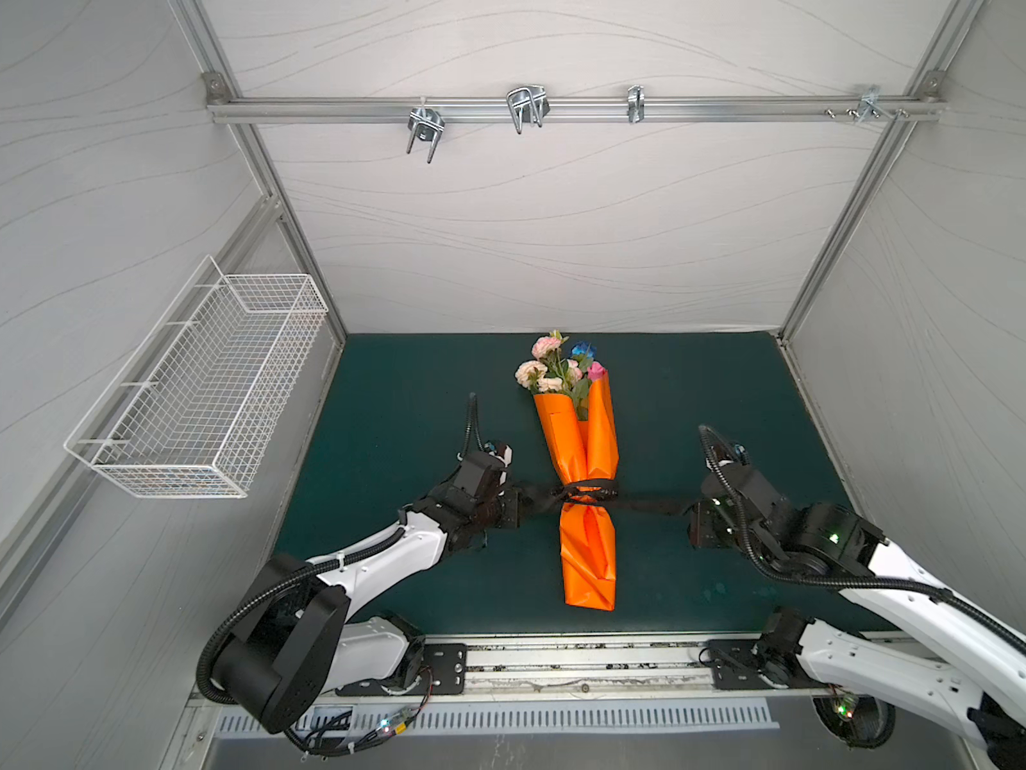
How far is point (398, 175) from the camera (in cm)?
93.6
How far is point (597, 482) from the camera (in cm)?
90.8
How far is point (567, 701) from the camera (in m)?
0.731
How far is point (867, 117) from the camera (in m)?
0.800
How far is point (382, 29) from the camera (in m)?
0.756
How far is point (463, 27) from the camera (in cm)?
74.8
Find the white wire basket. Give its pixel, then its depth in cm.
(197, 409), 69.6 cm
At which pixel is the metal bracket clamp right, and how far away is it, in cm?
(869, 103), 78.3 cm
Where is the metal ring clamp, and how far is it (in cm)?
(635, 111), 79.8 cm
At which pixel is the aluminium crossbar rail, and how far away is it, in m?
(222, 110), 0.787 m
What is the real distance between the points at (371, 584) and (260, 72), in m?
0.860
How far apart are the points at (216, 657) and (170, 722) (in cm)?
46.8
